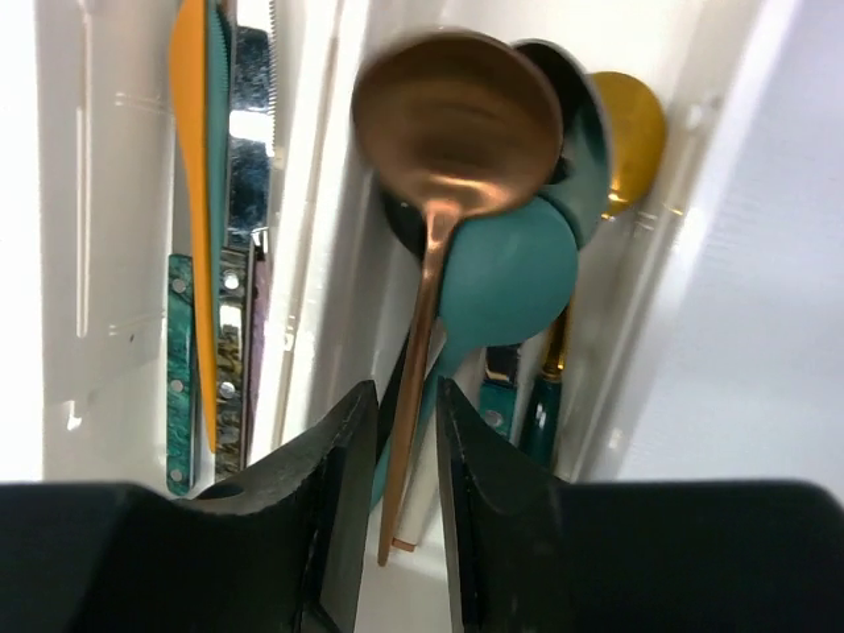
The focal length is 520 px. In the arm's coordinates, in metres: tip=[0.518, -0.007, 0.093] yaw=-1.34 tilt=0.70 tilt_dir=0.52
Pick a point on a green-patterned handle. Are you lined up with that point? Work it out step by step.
Green-patterned handle: pixel (537, 435)
Going straight down, the gripper lands at: (412, 381)
Gap right in the picture: about 0.036 m
Gap up in the picture: about -0.030 m
Picture right, in the arm's axes = (cos(yaw), sin(yaw)) = (cos(-1.34), sin(-1.34)) = (0.229, -0.973)
Picture up, in the arm's axes = (-sin(yaw), cos(yaw)) = (0.973, 0.229)
Move = gap right * picture right + gap up * picture up = 0.036 * (0.229, -0.973) + (-0.030) * (0.973, 0.229) = (-0.021, -0.042) m
Goal = tip + move = (0.518, -0.007) + (-0.021, -0.042) = (0.497, -0.049) m
Distance to move = sqrt((-0.021)^2 + (-0.042)^2) = 0.047 m
Lined up (within 0.02 m)? 0.047 >= 0.02, so no
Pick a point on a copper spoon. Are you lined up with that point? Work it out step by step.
Copper spoon: pixel (458, 121)
Going straight down, the gripper lands at: (412, 381)
Gap right in the picture: about 0.017 m
Gap up in the picture: about 0.070 m
Picture right, in the arm's axes = (cos(yaw), sin(yaw)) = (cos(-1.34), sin(-1.34)) = (0.229, -0.973)
Picture up, in the arm's axes = (-sin(yaw), cos(yaw)) = (0.973, 0.229)
Move = gap right * picture right + gap up * picture up = 0.017 * (0.229, -0.973) + 0.070 * (0.973, 0.229) = (0.072, -0.001) m
Goal = tip + move = (0.518, -0.007) + (0.072, -0.001) = (0.590, -0.008) m
Distance to move = sqrt(0.072^2 + (-0.001)^2) = 0.072 m
Lined up (within 0.02 m)? 0.072 >= 0.02, so no
